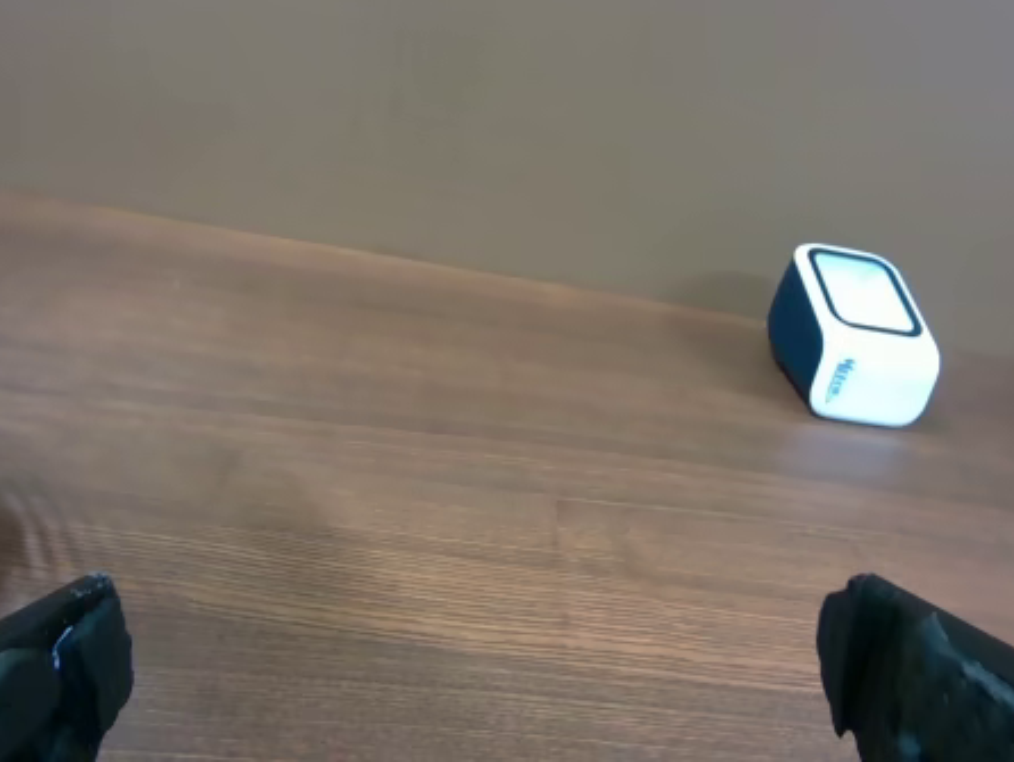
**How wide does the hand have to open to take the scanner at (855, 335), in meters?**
about 0.120 metres

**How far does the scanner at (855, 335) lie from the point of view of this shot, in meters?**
about 0.503 metres

